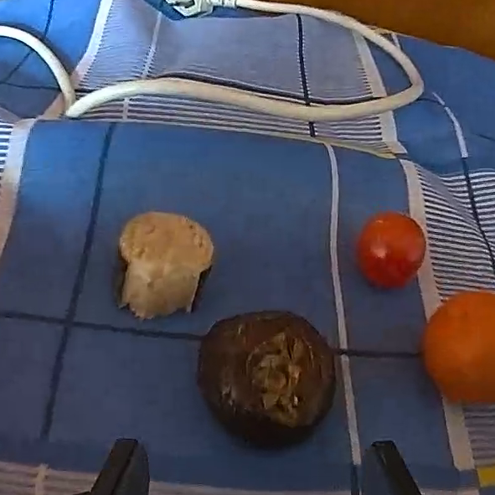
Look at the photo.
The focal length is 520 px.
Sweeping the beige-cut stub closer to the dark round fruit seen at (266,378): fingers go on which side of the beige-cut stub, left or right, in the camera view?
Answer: Left
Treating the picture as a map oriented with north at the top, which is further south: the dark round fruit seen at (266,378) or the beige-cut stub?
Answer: The dark round fruit
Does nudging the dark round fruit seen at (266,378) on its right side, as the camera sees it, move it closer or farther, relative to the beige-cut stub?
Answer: Closer
